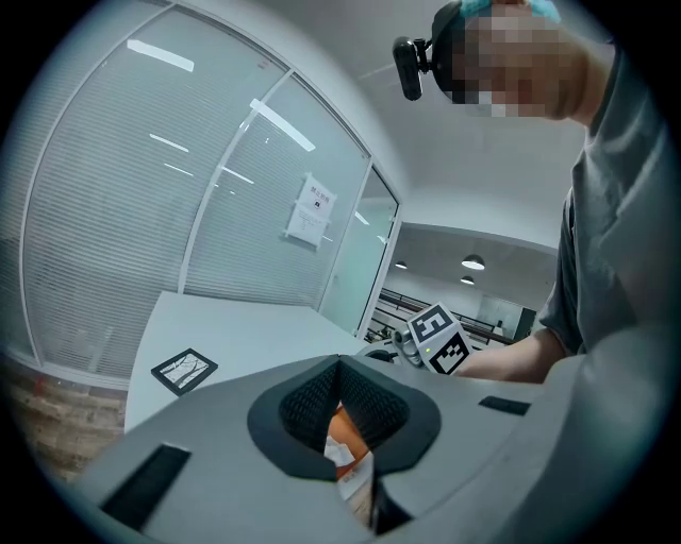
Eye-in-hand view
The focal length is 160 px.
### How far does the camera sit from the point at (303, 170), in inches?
roughly 40.3 inches

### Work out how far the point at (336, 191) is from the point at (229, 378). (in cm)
roughly 139.1 centimeters

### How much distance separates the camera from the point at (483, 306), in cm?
roughly 448.8 centimeters

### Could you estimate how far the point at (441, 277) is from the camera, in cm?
roughly 532.1 centimeters

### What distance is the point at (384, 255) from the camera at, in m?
roughly 2.212 meters

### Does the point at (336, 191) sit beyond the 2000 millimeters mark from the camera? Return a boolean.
false

